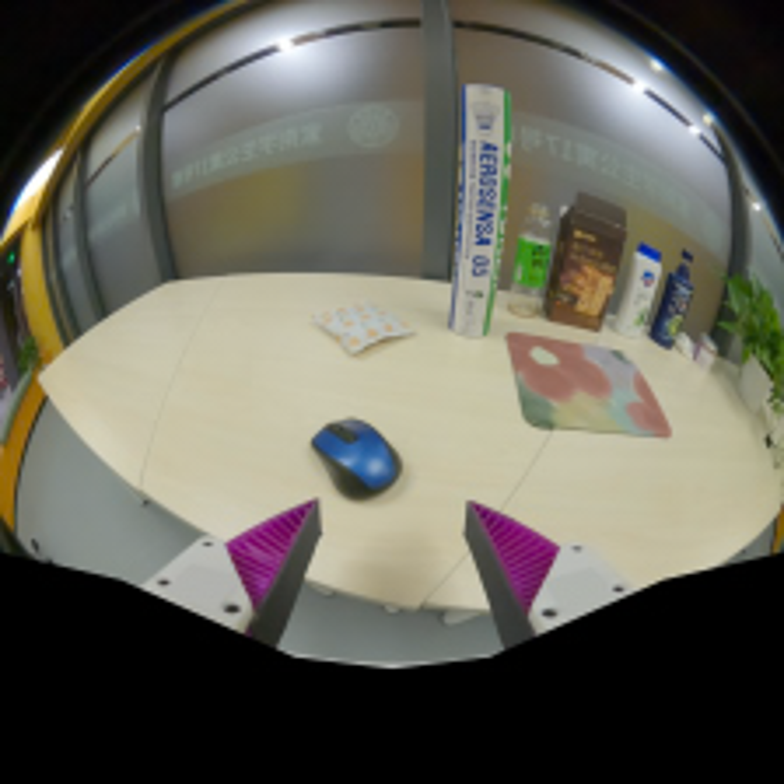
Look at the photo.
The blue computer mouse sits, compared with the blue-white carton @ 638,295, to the left in the photo.
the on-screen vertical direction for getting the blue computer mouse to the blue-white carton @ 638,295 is up
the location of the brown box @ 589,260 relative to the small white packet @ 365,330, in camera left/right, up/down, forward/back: 37.6 cm to the right, 14.0 cm up and 1.0 cm back
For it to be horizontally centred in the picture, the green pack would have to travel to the left.
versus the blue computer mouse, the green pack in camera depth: farther
